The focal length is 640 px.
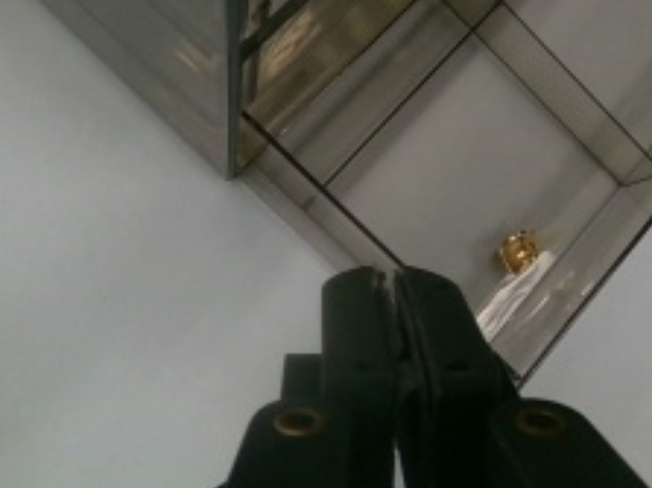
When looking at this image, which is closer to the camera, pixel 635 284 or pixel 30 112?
pixel 30 112

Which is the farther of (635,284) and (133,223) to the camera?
(635,284)

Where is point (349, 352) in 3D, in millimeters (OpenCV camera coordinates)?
(3, 14, 83)

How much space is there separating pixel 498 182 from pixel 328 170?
0.049 meters

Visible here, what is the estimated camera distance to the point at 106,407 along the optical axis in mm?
158

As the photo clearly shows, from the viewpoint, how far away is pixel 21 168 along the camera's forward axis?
0.162 m

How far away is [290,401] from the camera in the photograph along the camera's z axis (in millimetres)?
73

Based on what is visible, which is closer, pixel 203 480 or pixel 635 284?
pixel 203 480

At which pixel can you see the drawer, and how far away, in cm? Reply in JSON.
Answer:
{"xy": [466, 179], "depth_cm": 18.2}

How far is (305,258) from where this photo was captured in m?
0.172

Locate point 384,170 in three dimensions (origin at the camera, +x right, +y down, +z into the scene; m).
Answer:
(0.016, -0.020, 0.178)

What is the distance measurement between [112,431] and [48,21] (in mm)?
107

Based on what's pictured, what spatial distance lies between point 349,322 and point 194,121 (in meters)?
0.075

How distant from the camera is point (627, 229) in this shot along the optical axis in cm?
17.5

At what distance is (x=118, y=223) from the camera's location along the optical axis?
0.165 metres

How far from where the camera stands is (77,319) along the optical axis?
16.0 cm

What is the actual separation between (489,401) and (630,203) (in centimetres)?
13.6

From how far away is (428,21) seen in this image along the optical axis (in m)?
0.185
